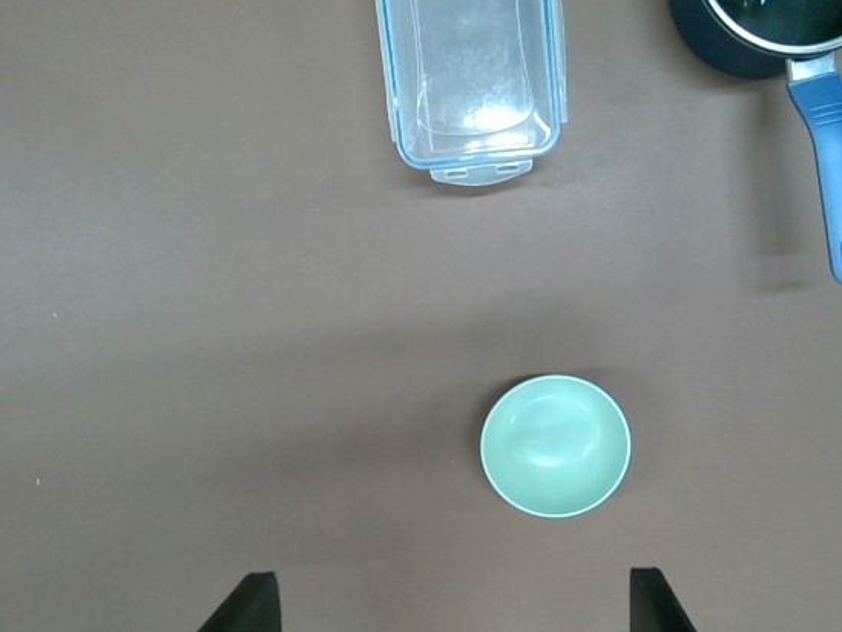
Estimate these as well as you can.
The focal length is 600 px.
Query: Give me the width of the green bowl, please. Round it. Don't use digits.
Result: Fourteen centimetres.
